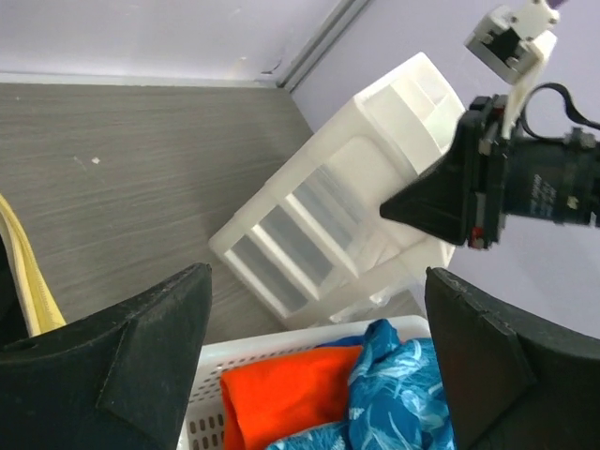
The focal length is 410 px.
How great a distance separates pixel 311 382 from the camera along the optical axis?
0.344 meters

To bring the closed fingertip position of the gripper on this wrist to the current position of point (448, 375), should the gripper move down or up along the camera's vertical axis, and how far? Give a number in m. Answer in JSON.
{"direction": "down", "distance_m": 0.027}

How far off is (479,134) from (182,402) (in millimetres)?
228

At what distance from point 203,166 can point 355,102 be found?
279 mm

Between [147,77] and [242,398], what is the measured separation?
44.4 cm

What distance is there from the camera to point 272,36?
0.642 metres

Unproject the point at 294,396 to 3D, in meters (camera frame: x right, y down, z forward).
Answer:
(-0.004, 0.142, 0.336)

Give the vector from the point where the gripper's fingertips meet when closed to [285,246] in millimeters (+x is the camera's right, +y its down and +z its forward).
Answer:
(-22, 4, 294)

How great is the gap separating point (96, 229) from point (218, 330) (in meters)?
0.165

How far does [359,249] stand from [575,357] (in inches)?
13.29

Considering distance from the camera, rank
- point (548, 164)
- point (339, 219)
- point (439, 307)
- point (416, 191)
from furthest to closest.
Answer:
point (339, 219)
point (416, 191)
point (548, 164)
point (439, 307)

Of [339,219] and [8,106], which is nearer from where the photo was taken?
[339,219]

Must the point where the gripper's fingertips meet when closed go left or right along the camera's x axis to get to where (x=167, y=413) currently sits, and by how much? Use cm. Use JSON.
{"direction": "left", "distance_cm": 4.2}

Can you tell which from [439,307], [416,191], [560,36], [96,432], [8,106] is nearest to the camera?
[96,432]

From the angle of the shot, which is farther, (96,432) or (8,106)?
(8,106)

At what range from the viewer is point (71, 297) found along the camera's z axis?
37.9 centimetres

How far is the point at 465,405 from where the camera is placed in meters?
0.106

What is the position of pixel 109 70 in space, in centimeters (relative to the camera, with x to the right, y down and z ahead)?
(-23.9, -19.4, 52.1)

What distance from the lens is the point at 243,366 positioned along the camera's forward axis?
35.0 centimetres

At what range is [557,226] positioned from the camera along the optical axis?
1.816 feet

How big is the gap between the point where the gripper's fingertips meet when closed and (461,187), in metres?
0.185

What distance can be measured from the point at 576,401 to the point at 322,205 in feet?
1.121

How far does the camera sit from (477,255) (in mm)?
637

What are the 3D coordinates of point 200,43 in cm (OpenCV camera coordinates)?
(-13.8, -25.2, 57.0)

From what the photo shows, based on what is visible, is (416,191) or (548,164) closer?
(548,164)

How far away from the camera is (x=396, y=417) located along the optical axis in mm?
361

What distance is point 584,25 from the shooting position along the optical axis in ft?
1.587
